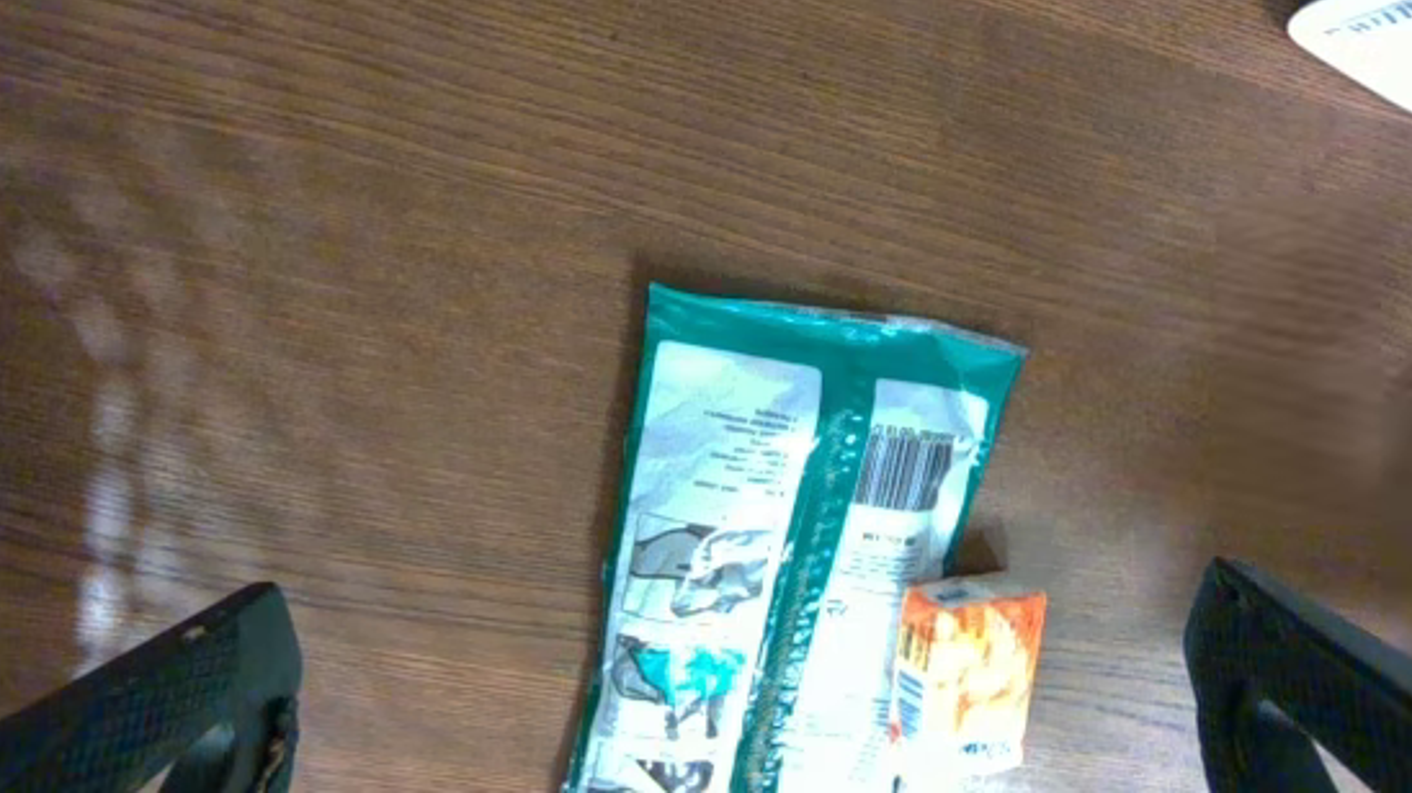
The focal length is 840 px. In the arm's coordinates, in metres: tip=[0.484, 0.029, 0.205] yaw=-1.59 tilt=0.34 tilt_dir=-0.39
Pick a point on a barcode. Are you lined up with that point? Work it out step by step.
Barcode: at (908, 454)
Where the gripper would land: (649, 350)
Offset right in the picture ≈ 0.094 m
Offset up in the picture ≈ -0.039 m
Picture right, in the arm's axes = (cos(yaw), sin(yaw)) = (cos(-1.59), sin(-1.59)) = (-0.019, -1.000)
Picture up, in the arm's axes = (-sin(yaw), cos(yaw)) = (1.000, -0.019)
Move = offset right · picture right + offset up · picture up = 0.094 · (-0.019, -1.000) + (-0.039) · (1.000, -0.019) = (-0.041, -0.093) m
Goal = tip + move = (0.484, 0.029) + (-0.041, -0.093) = (0.443, -0.064) m
Distance to move = √((-0.041)² + (-0.093)²) = 0.102 m
Lined up (within 0.02 m)? 0.102 ≥ 0.02, so no
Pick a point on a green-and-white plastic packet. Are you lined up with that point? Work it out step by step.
Green-and-white plastic packet: at (815, 418)
Where the gripper would land: (649, 350)
Offset right in the picture ≈ 0.058 m
Offset up in the picture ≈ -0.024 m
Picture right, in the arm's axes = (cos(yaw), sin(yaw)) = (cos(-1.59), sin(-1.59)) = (-0.019, -1.000)
Picture up, in the arm's axes = (-sin(yaw), cos(yaw)) = (1.000, -0.019)
Move = offset right · picture right + offset up · picture up = 0.058 · (-0.019, -1.000) + (-0.024) · (1.000, -0.019) = (-0.025, -0.058) m
Goal = tip + move = (0.484, 0.029) + (-0.025, -0.058) = (0.459, -0.029) m
Distance to move = √((-0.025)² + (-0.058)²) = 0.063 m
Lined up (within 0.02 m)? 0.063 ≥ 0.02, so no
